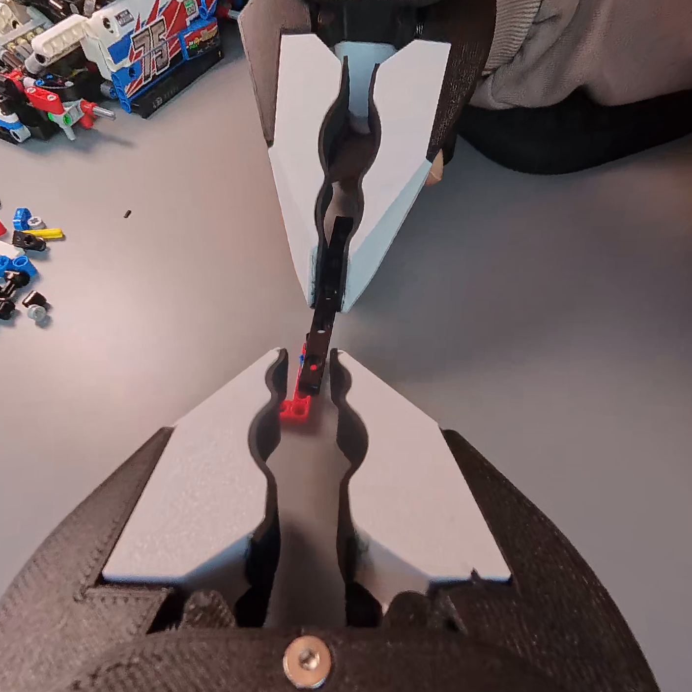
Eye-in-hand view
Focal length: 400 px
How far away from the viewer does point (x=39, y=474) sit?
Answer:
144 mm
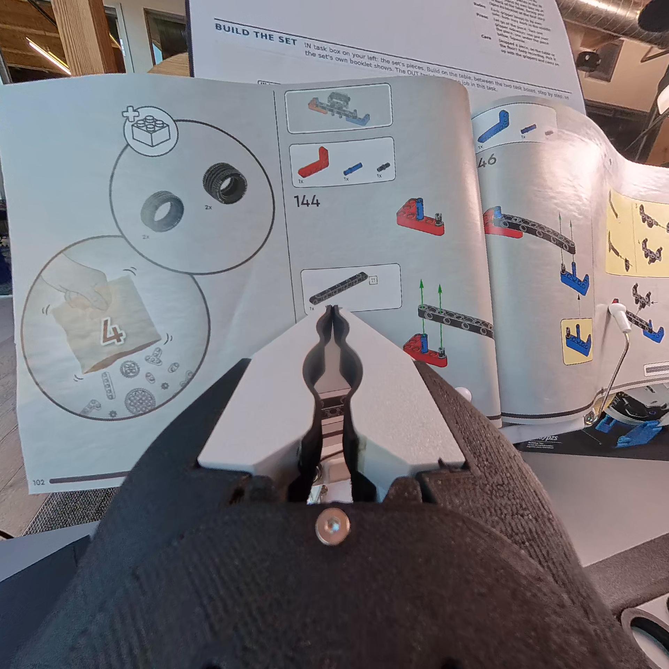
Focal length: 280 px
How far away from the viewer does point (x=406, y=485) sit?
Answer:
60 mm
